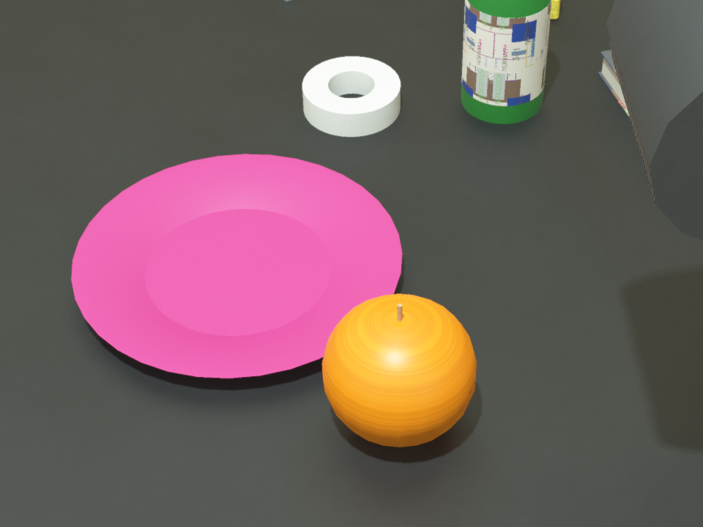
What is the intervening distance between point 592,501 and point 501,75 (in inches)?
12.72

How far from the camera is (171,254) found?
87.5 cm

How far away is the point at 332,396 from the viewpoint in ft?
2.426

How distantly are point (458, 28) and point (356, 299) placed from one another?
30.7 centimetres

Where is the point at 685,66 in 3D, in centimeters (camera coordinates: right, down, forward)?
(12.9, -7.6, 55.6)

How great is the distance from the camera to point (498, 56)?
3.068 feet

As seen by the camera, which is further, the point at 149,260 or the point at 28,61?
the point at 28,61

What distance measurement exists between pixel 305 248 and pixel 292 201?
0.041 metres

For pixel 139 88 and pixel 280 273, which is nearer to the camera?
pixel 280 273

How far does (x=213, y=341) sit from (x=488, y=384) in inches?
6.19

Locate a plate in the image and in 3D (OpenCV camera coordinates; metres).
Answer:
[233, 264], at (-0.071, 0.001, 0.867)

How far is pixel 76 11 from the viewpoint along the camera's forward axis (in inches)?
42.63

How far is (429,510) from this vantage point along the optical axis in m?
0.734

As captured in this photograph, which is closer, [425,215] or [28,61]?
[425,215]

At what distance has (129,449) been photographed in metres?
0.767

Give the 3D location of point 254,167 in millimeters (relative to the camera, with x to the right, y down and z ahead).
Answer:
(-62, -61, 921)

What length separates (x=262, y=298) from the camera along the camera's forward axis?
0.845m

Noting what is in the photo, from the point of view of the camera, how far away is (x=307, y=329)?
0.817 meters
